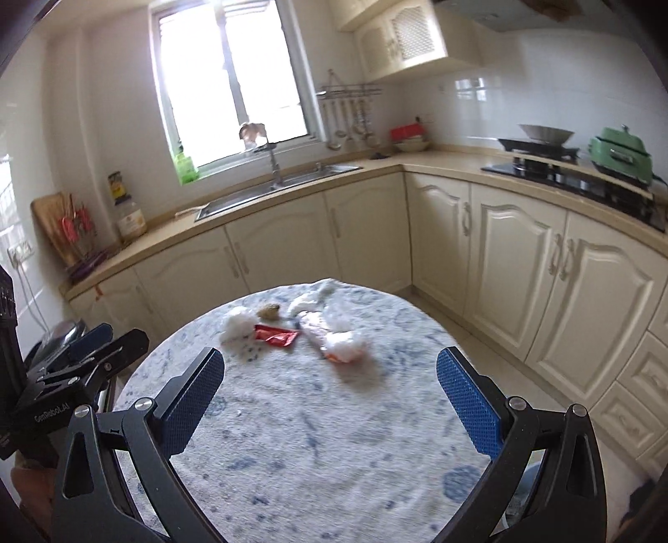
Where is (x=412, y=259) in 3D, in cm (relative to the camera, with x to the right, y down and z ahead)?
(46.9, -8.3, 137.3)

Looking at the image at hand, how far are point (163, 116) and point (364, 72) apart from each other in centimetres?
131.9

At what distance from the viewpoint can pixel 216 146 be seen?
1.353 m

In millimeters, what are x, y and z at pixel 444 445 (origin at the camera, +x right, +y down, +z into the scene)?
(117, 171, 198)

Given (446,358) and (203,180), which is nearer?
(446,358)

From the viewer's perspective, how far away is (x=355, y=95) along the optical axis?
141.8cm

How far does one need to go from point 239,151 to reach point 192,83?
592 millimetres

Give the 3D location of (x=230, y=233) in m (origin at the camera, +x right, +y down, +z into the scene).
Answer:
(-0.380, -0.158, 0.951)

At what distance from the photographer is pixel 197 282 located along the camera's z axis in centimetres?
96.9

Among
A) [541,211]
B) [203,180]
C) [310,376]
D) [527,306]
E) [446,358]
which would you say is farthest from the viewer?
[203,180]

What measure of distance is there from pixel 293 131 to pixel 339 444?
1.740m

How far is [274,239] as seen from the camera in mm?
1034

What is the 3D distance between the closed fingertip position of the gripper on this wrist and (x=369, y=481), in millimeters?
175

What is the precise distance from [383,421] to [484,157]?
53.97 inches

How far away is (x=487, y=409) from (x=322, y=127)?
1.697 metres

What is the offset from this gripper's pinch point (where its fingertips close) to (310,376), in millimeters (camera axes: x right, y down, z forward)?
(-24, 98, 190)

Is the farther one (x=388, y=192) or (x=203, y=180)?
(x=203, y=180)

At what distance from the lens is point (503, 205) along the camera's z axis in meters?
0.715

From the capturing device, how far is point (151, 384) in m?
0.339

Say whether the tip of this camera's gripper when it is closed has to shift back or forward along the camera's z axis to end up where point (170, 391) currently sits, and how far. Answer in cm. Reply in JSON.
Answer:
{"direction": "back", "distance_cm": 5.7}

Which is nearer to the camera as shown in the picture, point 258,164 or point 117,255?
point 117,255

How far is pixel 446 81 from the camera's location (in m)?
1.138

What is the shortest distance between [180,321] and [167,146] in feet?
3.166

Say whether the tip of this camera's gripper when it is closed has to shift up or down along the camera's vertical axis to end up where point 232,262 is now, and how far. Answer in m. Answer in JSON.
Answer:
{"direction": "up", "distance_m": 0.084}

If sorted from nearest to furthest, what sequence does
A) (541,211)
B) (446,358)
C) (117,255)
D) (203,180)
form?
(446,358), (541,211), (117,255), (203,180)

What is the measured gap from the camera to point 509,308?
0.844 metres

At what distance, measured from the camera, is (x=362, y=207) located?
113.3 centimetres
